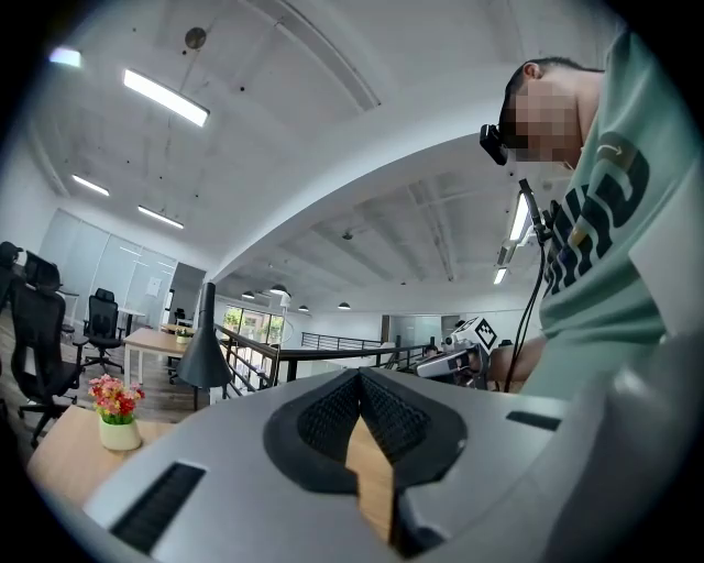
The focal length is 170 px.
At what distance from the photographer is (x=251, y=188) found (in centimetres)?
271.3

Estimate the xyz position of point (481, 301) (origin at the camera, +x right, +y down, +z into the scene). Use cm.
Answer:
(448.6, 65.2, 512.6)

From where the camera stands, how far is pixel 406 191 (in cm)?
265.8

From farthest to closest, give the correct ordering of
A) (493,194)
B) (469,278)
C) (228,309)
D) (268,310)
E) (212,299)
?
(268,310)
(228,309)
(469,278)
(493,194)
(212,299)

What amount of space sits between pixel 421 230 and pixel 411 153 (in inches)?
123.69

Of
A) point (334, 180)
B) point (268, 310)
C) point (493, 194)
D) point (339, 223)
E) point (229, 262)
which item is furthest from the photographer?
point (268, 310)

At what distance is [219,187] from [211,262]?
92.67 inches

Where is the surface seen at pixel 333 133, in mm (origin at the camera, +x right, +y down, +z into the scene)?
(-296, -2007, 1761)

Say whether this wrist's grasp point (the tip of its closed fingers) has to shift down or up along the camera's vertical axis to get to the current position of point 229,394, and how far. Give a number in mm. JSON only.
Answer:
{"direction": "down", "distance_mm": 1344}

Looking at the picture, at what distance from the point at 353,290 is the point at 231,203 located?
5976mm

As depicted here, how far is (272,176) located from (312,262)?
10.846 ft

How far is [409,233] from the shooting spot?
383.2cm

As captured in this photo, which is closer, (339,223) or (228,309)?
(339,223)

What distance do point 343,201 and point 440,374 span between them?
129.3 cm

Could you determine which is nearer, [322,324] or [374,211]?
[374,211]

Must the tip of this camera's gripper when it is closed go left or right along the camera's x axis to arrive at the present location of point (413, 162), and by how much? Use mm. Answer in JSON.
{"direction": "right", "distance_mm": 336}

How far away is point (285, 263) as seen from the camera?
5837 mm

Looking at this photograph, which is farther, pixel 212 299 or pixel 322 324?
pixel 322 324

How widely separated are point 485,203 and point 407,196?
58.45 inches

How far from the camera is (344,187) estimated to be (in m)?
1.09

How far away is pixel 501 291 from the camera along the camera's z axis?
4.80 m

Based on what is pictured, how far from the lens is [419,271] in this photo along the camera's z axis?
5.68 m

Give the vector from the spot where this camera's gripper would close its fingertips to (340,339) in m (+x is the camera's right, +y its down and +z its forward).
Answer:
(-0.730, 2.531, 7.357)

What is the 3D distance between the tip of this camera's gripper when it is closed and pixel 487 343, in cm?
30.6

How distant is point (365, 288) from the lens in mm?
7669

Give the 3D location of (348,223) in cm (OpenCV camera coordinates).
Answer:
(-18.5, -141.3, 377.2)

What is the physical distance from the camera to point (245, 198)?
296.8 cm
